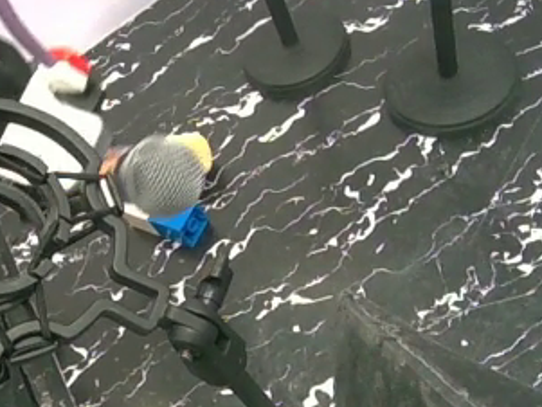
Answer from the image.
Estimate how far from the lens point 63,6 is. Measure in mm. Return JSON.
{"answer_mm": 867}
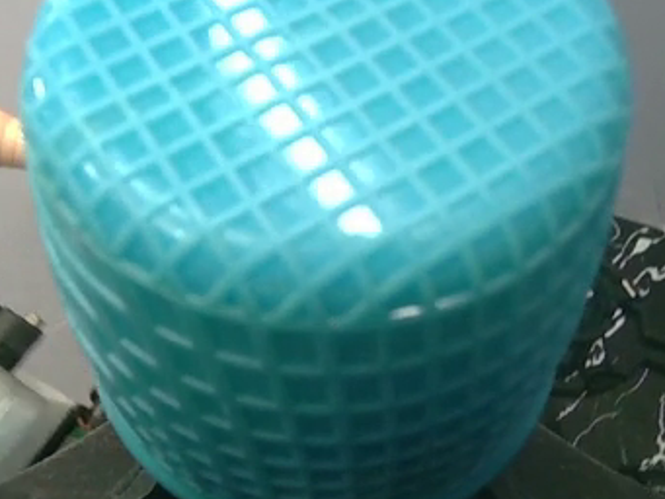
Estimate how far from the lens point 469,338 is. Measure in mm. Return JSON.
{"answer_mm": 58}
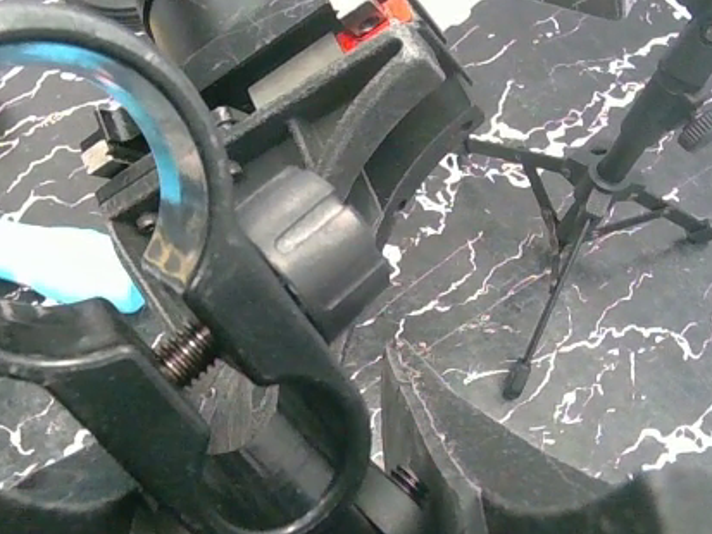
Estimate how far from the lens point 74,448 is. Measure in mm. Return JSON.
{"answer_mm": 360}
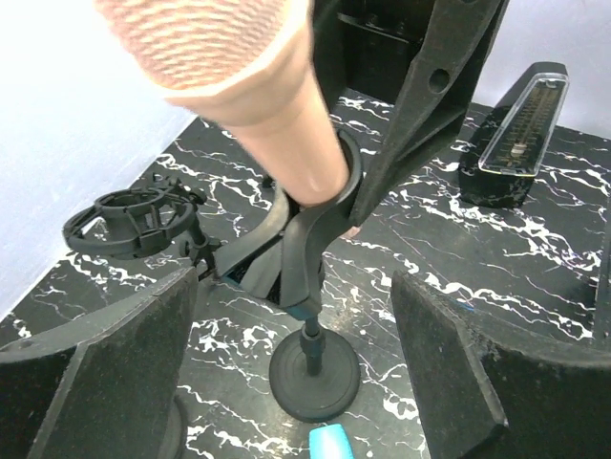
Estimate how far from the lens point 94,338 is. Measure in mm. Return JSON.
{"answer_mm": 78}
